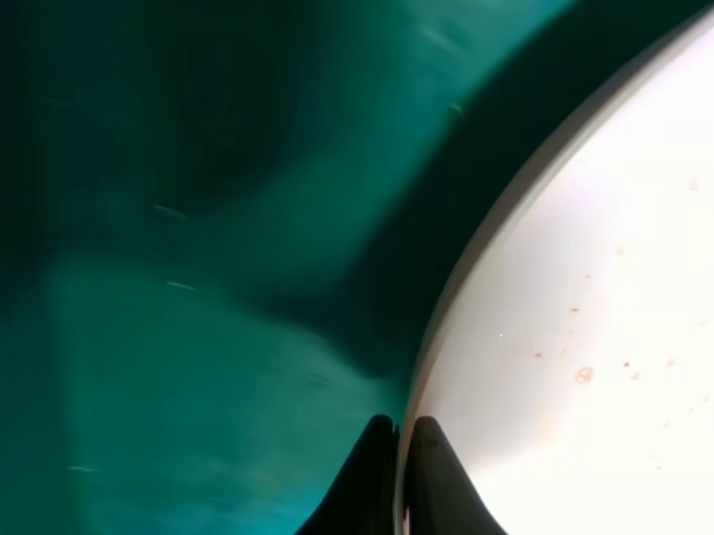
In a selfie-style mirrored version of this photo, is the speckled plate @ (668, 299) on the left side? Return JSON.
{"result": "yes"}
If the arm reached for the image centre instead of the tray @ (149, 299), which way would it be off from the tray @ (149, 299), left or right? Return JSON.
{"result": "right"}
